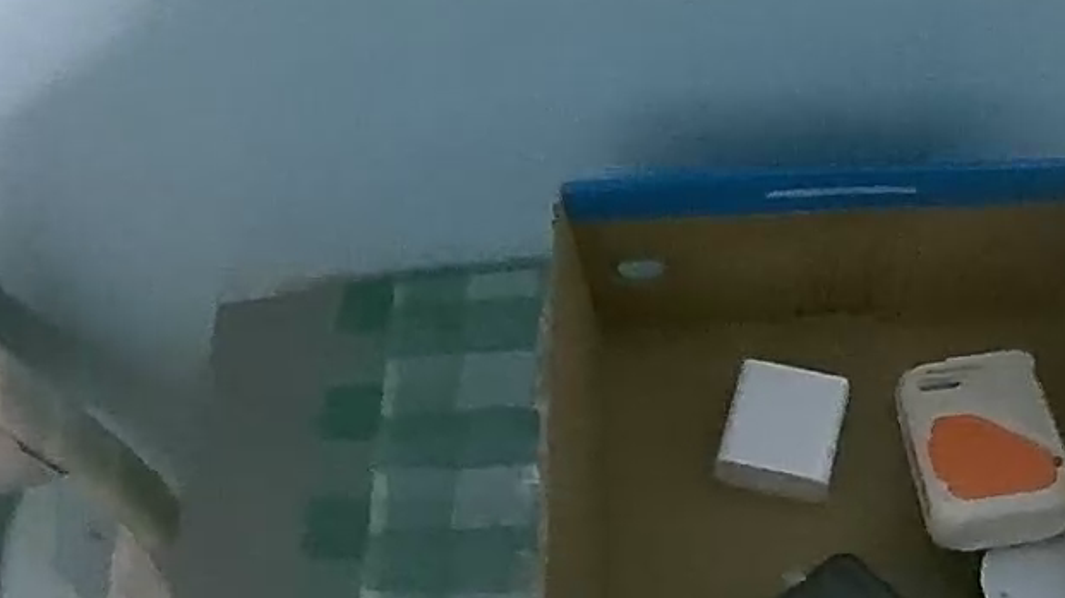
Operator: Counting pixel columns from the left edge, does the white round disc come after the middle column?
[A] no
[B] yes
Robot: B
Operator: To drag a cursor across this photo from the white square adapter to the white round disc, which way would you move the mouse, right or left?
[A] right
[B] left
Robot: A
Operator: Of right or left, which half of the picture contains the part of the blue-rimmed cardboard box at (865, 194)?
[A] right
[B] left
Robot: A
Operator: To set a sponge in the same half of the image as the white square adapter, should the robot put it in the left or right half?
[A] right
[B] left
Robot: A
